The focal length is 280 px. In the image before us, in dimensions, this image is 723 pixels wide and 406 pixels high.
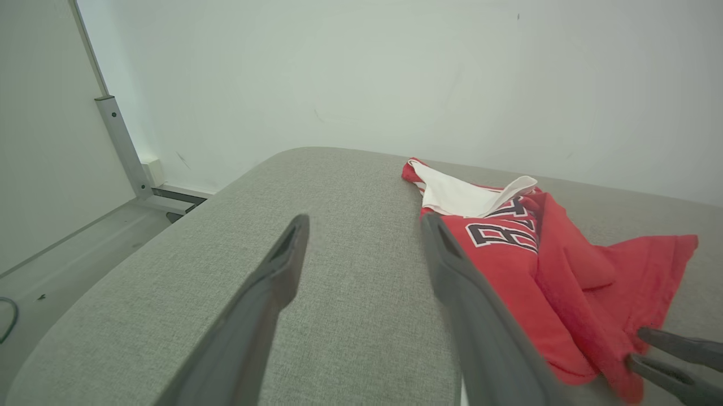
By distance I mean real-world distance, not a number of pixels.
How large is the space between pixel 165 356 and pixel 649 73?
0.817 metres

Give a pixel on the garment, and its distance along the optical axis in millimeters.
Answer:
[541,253], 196 millimeters

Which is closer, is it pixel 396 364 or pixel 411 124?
pixel 396 364

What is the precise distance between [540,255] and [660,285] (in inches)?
5.12

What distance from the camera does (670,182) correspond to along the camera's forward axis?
55.3cm

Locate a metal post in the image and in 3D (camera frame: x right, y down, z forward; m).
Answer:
(122, 147), at (-0.676, -0.191, 0.747)

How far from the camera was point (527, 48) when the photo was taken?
19.96 inches

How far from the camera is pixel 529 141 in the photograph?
586 millimetres

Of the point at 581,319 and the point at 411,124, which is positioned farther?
the point at 411,124

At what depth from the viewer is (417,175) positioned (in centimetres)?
36.1

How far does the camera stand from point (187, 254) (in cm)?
27.8

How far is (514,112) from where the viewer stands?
56.4 cm

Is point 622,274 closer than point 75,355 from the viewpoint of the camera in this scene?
No

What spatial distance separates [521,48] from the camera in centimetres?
50.9

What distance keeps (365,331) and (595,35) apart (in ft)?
2.108

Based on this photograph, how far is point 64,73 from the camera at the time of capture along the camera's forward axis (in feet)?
1.937

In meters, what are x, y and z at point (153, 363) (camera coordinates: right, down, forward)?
(-0.150, 0.107, 0.190)

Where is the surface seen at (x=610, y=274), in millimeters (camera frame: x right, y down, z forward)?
(203, 49, 217)

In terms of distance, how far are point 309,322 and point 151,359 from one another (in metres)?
0.115
